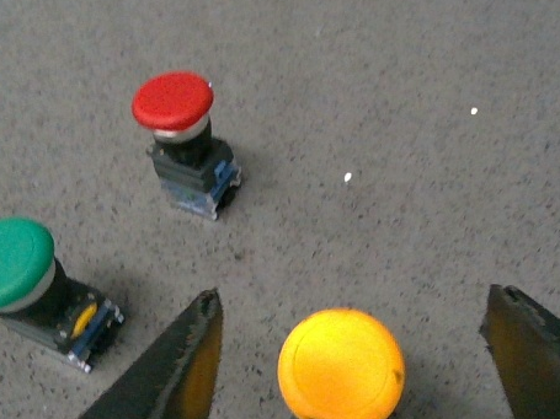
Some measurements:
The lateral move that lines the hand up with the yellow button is 0.5 cm right.
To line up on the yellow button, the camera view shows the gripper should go down.
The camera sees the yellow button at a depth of 14.6 cm.
